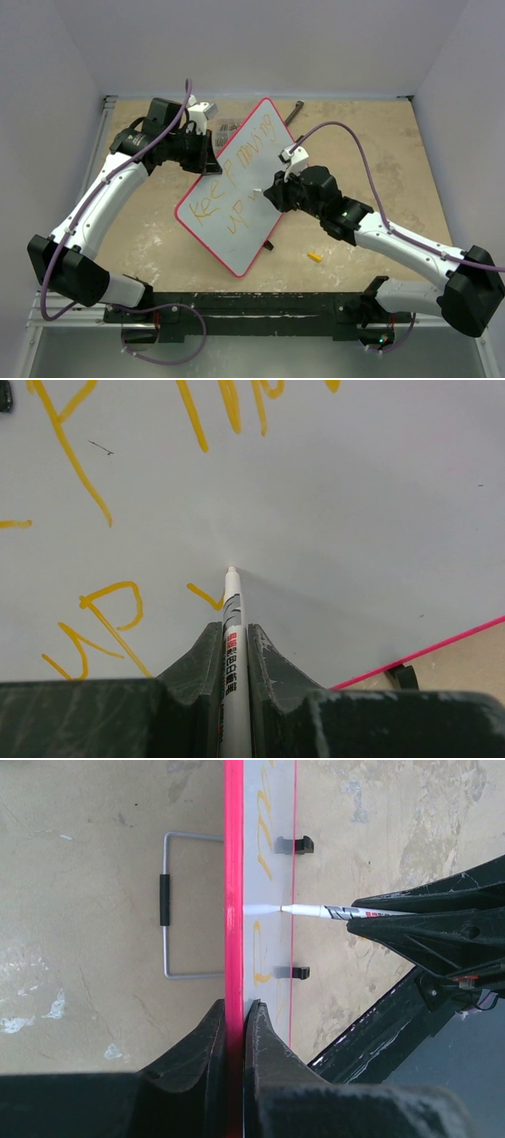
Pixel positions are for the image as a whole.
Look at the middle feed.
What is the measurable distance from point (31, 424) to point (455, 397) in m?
0.192

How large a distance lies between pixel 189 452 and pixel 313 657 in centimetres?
16.4

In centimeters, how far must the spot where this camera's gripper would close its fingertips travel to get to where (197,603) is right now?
6.4

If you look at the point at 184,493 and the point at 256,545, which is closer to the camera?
the point at 184,493

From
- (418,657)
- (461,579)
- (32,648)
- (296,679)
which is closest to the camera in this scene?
(296,679)

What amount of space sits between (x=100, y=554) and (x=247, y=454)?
0.092m

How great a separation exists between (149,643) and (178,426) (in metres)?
0.134

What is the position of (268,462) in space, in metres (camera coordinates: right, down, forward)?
(0.007, -0.051, 0.166)

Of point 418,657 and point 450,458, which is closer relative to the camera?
point 450,458

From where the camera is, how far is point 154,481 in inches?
6.36

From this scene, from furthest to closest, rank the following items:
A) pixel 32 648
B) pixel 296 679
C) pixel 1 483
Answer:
pixel 32 648 → pixel 1 483 → pixel 296 679

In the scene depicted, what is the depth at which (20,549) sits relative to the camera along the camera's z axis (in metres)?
0.169

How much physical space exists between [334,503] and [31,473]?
0.147 m

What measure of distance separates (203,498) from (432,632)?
0.193 meters

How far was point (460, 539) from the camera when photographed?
0.693ft

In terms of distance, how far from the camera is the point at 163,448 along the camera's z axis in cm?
15.5

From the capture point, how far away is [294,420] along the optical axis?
0.158 meters

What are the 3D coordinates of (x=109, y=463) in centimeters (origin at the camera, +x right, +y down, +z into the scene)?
(-6.5, -4.8, 15.4)

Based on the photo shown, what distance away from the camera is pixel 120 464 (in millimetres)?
155

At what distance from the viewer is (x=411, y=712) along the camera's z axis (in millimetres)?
33

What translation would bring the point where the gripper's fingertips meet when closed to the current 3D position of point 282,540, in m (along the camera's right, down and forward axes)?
(0.023, -0.044, 0.043)

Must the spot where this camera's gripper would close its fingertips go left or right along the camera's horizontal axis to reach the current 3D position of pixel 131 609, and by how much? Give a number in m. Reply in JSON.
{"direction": "left", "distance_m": 0.066}

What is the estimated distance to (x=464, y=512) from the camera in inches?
7.92

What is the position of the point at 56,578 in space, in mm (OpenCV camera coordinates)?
(-106, 5, 182)

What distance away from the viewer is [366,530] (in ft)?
0.645

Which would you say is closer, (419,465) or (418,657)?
(419,465)

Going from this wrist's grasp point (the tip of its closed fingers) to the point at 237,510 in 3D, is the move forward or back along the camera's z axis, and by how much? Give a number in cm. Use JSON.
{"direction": "forward", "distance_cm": 2.9}
